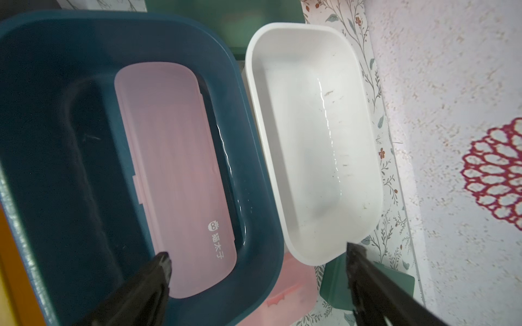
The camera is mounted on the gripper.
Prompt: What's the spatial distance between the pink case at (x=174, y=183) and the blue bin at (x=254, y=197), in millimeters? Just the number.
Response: 82

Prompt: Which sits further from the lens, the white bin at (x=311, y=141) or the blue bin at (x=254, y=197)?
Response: white bin

